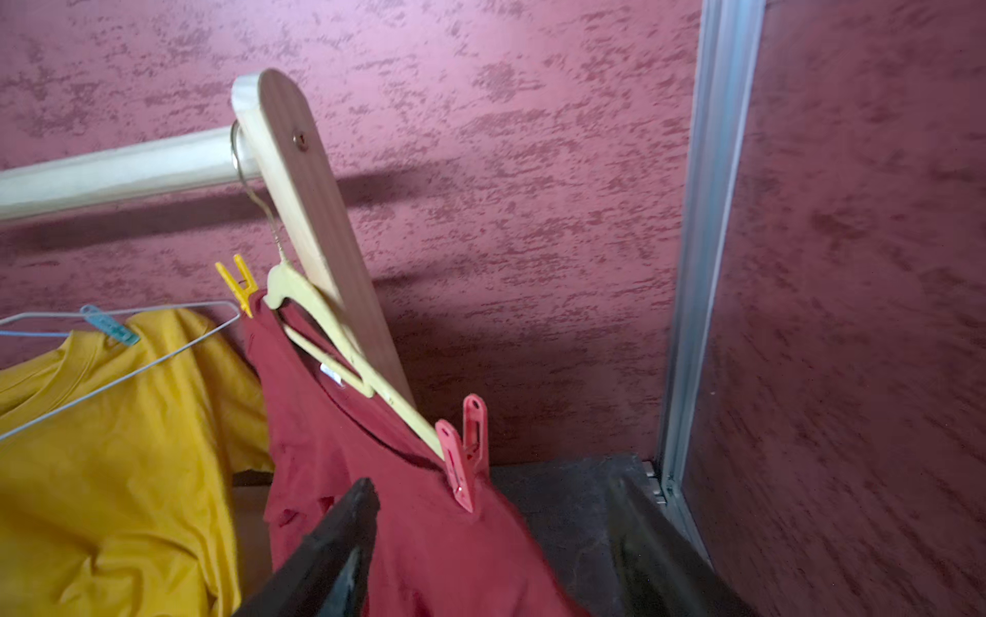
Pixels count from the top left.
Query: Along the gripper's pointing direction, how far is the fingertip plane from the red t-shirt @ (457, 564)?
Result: Around 50mm.
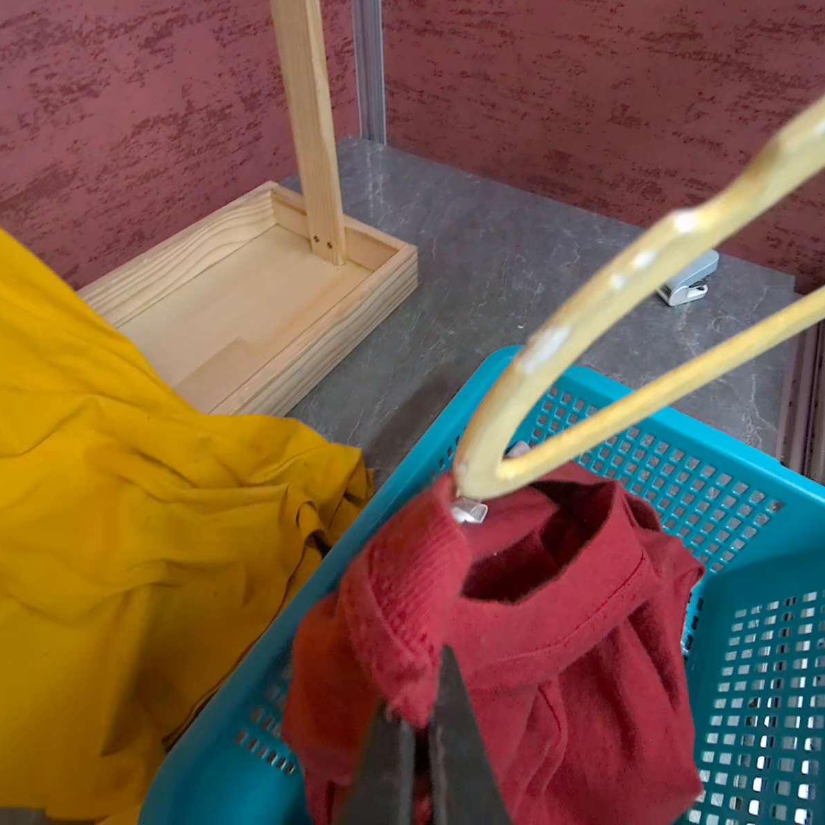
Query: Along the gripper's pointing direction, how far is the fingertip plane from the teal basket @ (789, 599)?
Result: Around 151mm.
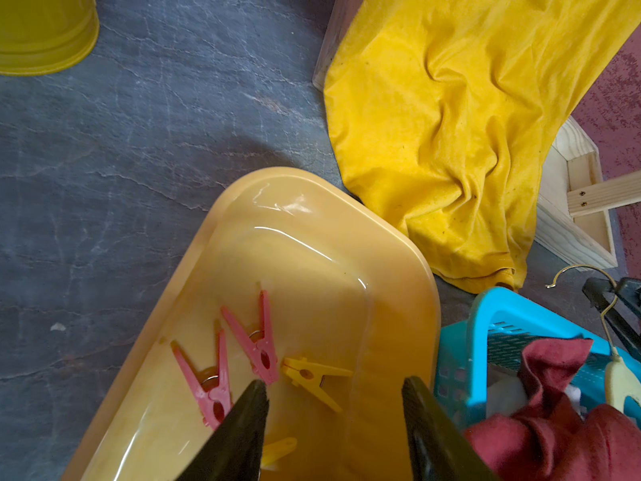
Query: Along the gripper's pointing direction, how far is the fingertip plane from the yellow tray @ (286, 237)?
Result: Around 123mm.
